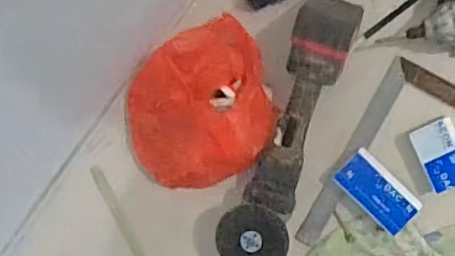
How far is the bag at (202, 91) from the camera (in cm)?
84.9
